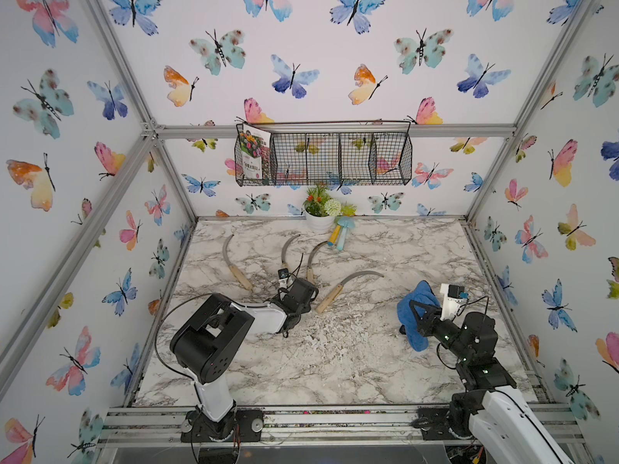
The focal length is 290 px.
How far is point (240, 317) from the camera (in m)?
0.51
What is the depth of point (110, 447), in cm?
72.8
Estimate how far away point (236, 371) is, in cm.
84.5
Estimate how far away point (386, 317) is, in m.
0.95
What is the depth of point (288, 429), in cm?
75.7
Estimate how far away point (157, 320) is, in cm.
99.6
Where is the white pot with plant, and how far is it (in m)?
(322, 210), 1.071 m
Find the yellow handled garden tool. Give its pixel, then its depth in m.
(334, 234), 1.152 m
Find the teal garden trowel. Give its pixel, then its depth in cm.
(346, 221), 119.1 cm
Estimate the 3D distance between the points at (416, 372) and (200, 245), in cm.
88.8
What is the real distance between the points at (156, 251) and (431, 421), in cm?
100.1
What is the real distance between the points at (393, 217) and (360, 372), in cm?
67.2
